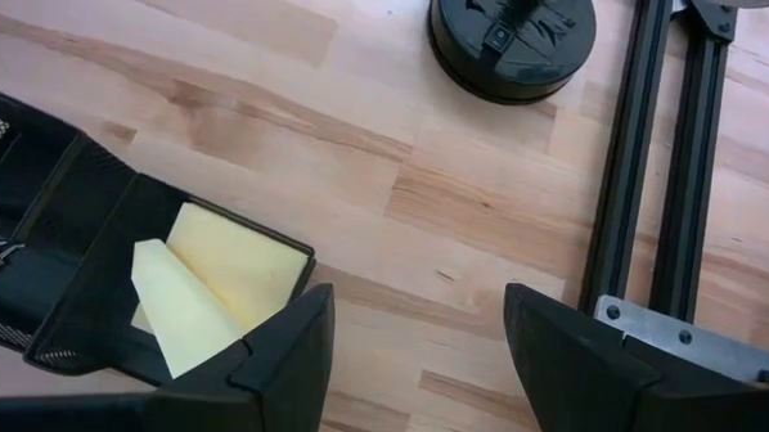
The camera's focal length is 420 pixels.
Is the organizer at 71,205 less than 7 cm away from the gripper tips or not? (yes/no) No.
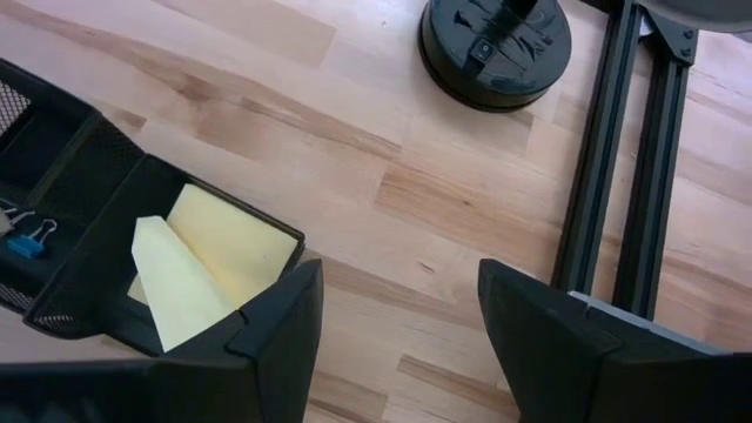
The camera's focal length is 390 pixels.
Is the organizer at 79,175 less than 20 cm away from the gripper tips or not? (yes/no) Yes.
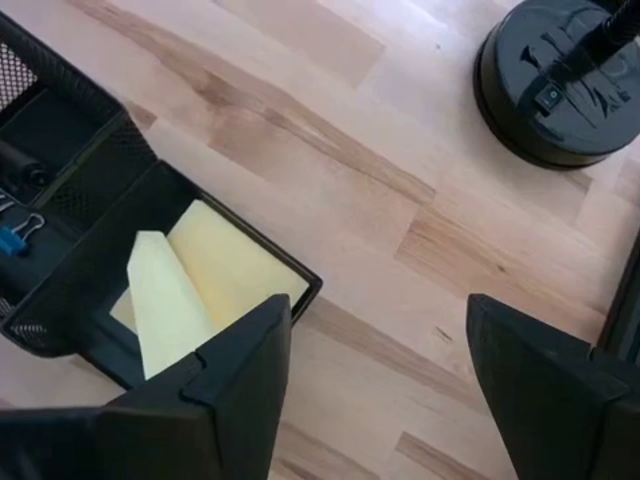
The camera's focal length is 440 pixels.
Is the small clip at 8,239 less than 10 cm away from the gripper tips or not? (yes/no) No.
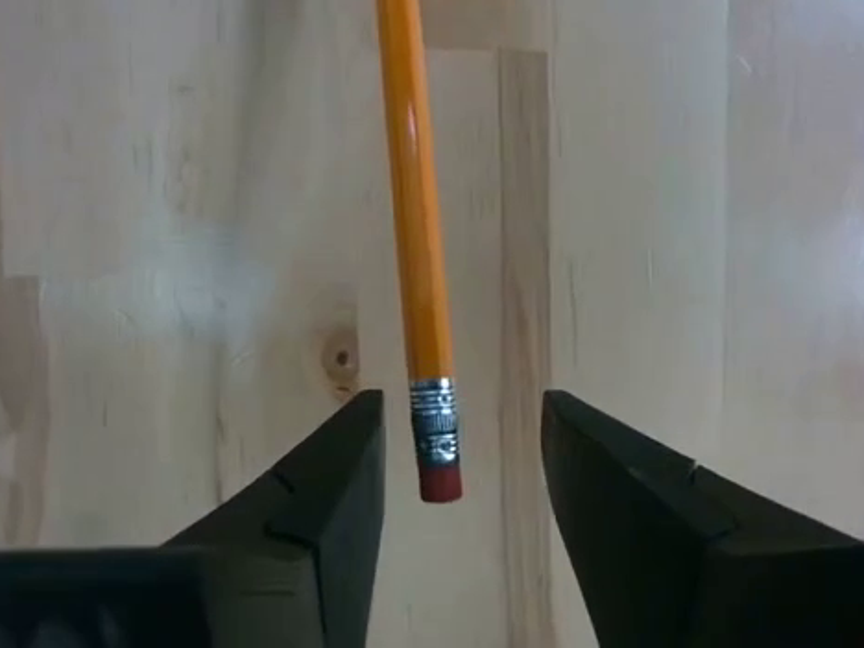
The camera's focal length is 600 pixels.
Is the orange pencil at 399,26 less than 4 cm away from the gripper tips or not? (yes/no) No.
